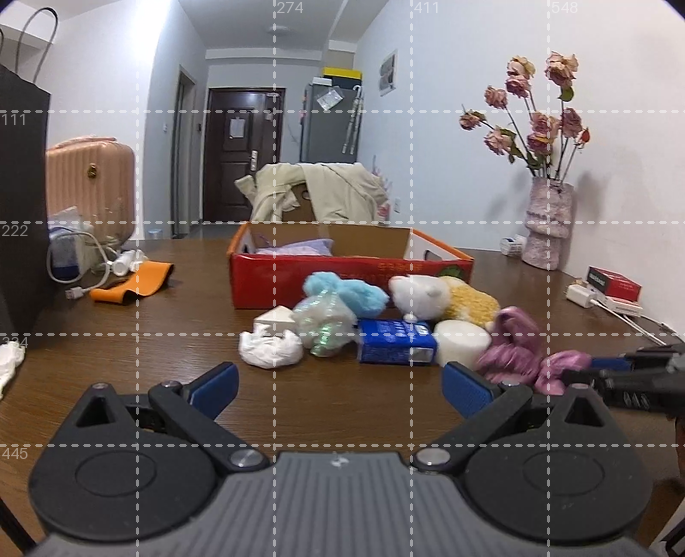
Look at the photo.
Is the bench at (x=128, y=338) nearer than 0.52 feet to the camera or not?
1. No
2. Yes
1.
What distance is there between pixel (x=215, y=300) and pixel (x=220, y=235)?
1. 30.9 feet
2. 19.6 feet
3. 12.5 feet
3.
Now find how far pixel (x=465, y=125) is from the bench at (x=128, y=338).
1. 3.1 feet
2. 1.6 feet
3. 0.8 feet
1.
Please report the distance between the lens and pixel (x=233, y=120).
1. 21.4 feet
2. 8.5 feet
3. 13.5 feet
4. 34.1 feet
3.
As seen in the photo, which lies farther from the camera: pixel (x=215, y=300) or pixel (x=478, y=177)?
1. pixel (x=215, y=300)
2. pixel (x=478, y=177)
2.
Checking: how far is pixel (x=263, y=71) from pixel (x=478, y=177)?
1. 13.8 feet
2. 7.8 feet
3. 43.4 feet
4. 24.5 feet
1.
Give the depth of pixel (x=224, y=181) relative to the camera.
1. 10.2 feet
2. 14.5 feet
2.
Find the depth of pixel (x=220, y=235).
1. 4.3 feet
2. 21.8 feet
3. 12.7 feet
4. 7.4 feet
3.
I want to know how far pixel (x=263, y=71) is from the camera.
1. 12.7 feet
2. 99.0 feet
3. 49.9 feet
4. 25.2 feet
1.
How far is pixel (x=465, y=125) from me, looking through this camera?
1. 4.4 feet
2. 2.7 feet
2.
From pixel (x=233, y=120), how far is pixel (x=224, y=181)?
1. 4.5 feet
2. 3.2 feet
2.
